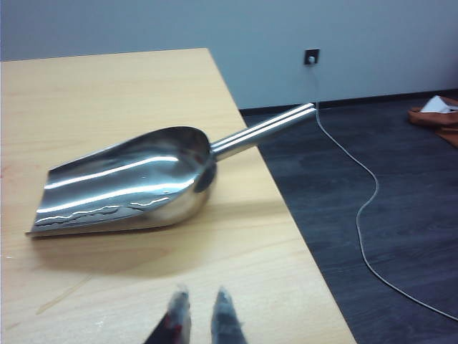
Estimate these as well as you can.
The steel scoop located at (148, 180) sits 310 millimeters from the camera.
The left-right offset of the steel scoop located at (148, 180) with respect to the end effector is 76 millimeters left.
